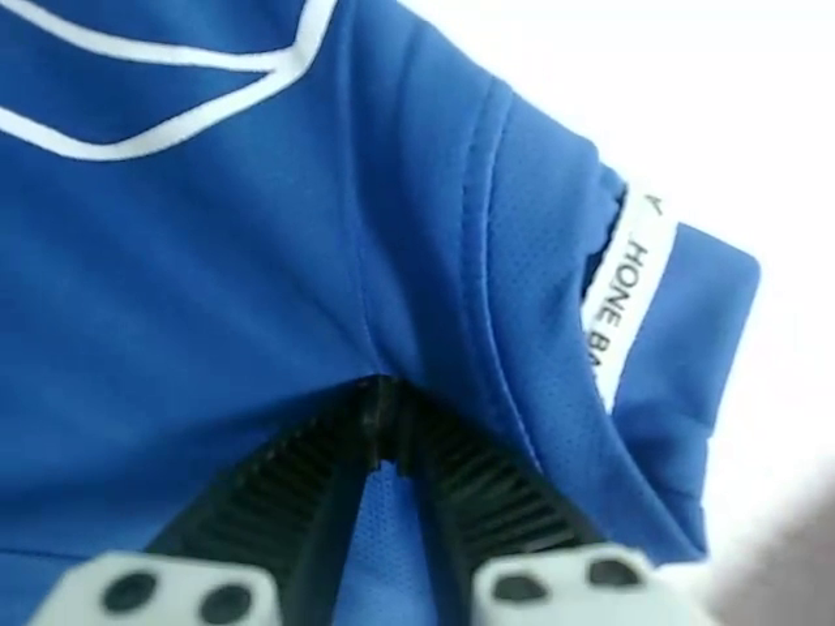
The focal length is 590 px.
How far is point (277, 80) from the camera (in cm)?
10.7
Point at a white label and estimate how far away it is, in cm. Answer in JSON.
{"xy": [628, 294], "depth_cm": 11.3}
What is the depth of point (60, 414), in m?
0.119
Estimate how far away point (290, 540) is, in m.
0.084
